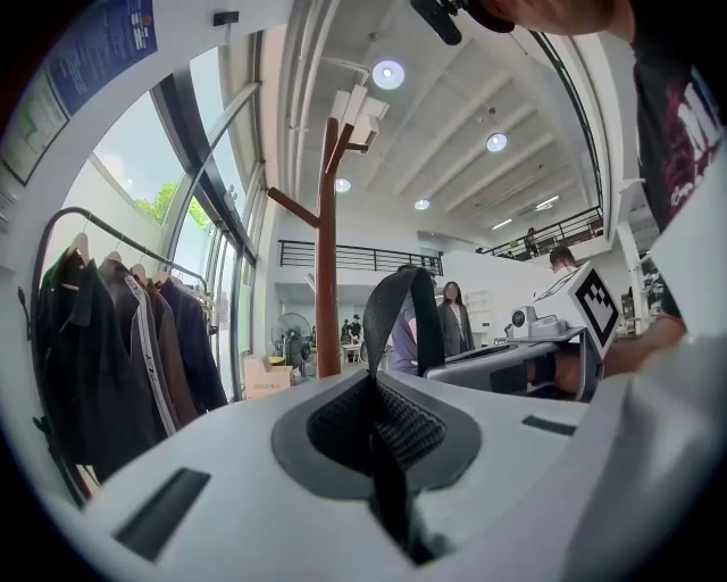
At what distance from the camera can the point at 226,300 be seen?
1978mm

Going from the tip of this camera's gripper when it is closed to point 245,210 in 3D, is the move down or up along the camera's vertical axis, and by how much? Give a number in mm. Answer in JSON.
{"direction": "up", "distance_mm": 1430}

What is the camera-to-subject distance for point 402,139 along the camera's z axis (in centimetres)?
360.4

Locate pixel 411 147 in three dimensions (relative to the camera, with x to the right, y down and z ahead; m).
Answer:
(1.267, -3.872, 3.838)

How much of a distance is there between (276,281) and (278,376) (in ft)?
9.177

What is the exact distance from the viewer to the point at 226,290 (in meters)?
1.979

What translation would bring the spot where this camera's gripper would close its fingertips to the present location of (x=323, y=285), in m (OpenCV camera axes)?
(-0.066, -0.057, 0.123)

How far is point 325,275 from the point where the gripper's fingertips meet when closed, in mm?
158

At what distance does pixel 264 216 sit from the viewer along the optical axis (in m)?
3.534

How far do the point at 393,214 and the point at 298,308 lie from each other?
456.9cm

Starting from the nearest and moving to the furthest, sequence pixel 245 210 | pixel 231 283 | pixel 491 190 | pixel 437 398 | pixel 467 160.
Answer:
pixel 437 398, pixel 231 283, pixel 245 210, pixel 467 160, pixel 491 190

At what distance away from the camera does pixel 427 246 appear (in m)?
6.244

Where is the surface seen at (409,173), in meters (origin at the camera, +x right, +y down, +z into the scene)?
(1.376, -3.604, 4.701)

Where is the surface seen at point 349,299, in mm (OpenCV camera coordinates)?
(-538, 374, 5653)

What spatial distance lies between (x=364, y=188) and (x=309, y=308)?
14.230 ft

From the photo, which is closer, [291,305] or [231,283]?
[231,283]

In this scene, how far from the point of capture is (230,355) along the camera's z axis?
6.577 feet

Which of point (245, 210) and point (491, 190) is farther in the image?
point (491, 190)

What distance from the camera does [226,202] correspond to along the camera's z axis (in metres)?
1.559

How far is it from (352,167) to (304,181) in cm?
145.0

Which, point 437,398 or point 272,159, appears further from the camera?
point 272,159

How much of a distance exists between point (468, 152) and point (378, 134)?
268.6 centimetres

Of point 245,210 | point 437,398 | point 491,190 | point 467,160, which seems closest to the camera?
point 437,398

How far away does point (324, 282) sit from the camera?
0.767ft

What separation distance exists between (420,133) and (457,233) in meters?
4.386

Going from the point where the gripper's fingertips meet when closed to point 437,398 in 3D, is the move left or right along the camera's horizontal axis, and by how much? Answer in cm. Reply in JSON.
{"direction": "right", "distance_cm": 2.3}

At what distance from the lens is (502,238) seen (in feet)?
20.353
